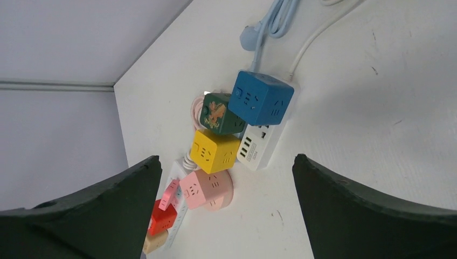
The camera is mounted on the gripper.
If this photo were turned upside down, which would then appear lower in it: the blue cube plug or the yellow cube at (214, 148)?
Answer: the blue cube plug
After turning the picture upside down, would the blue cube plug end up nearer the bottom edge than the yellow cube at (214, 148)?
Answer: yes
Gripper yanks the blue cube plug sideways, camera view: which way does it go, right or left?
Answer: left
